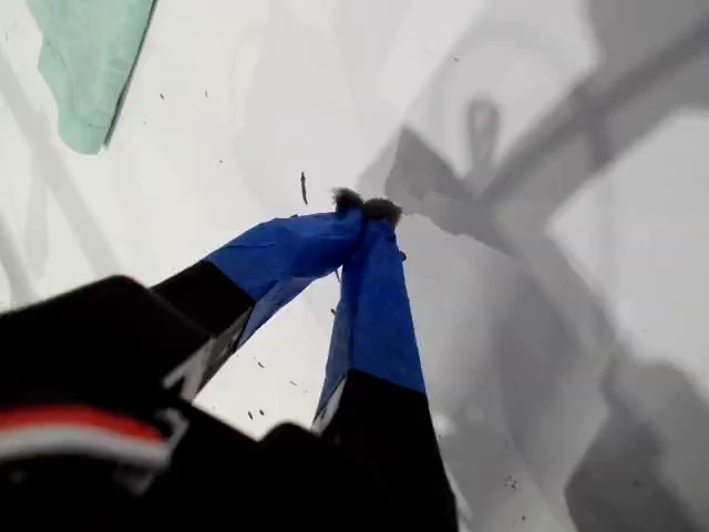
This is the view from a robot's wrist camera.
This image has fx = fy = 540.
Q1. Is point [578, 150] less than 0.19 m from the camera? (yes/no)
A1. Yes.

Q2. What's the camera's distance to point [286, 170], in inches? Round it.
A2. Estimated at 7 in.

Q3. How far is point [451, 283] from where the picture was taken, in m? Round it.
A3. Its depth is about 0.15 m.

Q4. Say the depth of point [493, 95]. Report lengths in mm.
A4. Maybe 128 mm.

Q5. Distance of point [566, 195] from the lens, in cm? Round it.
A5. 12 cm or so.

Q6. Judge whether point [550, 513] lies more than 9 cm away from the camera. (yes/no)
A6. Yes.

